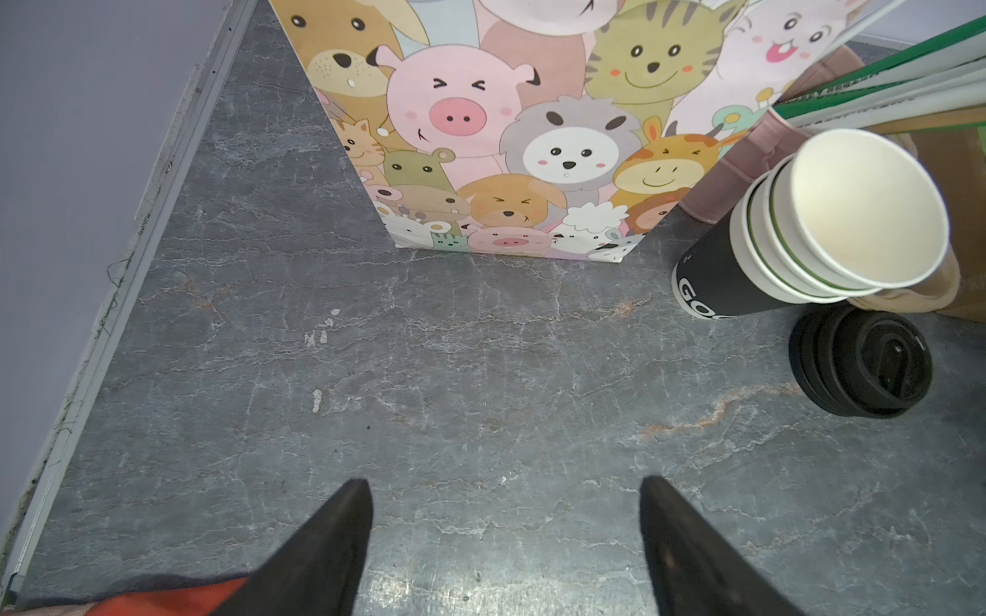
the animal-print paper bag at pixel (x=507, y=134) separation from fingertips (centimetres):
15.5
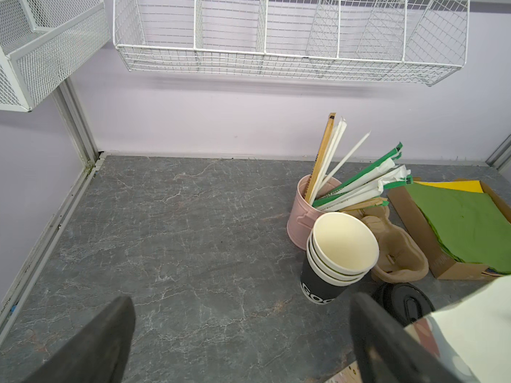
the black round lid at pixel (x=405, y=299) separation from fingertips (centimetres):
42.0
